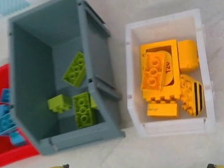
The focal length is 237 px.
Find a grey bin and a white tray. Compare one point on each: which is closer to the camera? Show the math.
Grey bin: pixel (34, 64), depth ~ 45.0 cm
White tray: pixel (164, 20), depth ~ 36.9 cm
Comparison: 36.9 < 45.0
Closer: white tray
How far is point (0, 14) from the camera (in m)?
0.614
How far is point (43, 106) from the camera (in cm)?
43.6
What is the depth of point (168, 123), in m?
0.357
